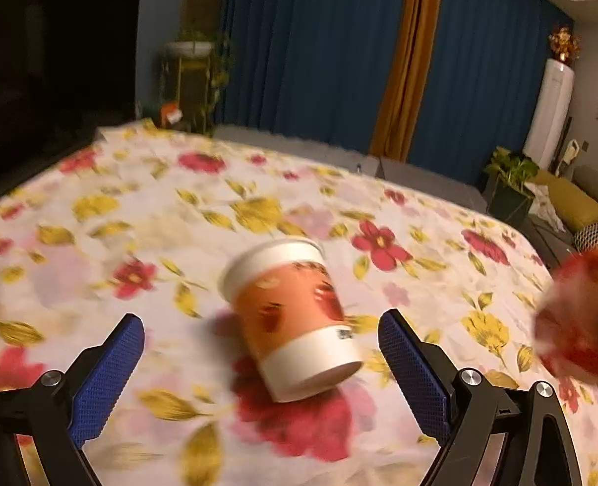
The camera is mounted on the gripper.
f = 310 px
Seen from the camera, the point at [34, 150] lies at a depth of 0.791 m.
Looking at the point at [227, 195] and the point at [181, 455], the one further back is the point at [227, 195].
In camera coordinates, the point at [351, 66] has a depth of 2.427 m.
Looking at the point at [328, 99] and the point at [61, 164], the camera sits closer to the point at [61, 164].
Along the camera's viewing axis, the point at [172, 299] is 0.209 m out.
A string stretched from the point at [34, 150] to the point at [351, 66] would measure 2.567 m.
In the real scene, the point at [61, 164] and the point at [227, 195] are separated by 0.279 m, point to point.
